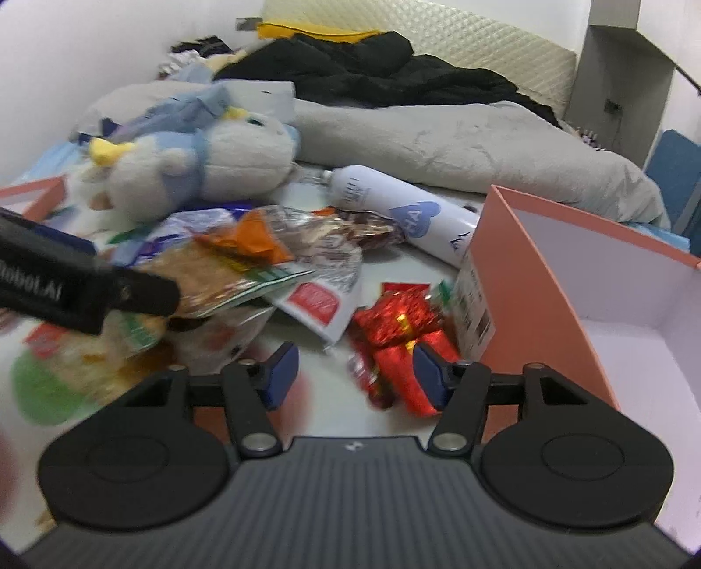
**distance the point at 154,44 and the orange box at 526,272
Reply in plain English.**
The direct distance between the point at 154,44 and the orange box at 526,272 works out to 1.898 metres.

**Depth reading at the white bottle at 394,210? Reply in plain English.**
In this image, the depth of the white bottle at 394,210 is roughly 0.327 metres.

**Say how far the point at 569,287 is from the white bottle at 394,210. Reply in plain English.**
The point at 569,287 and the white bottle at 394,210 are 0.196 metres apart.

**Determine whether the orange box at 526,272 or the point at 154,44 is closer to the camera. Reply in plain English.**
In the comparison between the orange box at 526,272 and the point at 154,44, the closer to the camera is the orange box at 526,272.

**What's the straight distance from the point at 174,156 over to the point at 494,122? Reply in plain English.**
The distance separating the point at 174,156 and the point at 494,122 is roughly 0.583 metres.

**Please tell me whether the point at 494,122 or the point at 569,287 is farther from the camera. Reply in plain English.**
Out of the point at 494,122 and the point at 569,287, the one further from the camera is the point at 494,122.

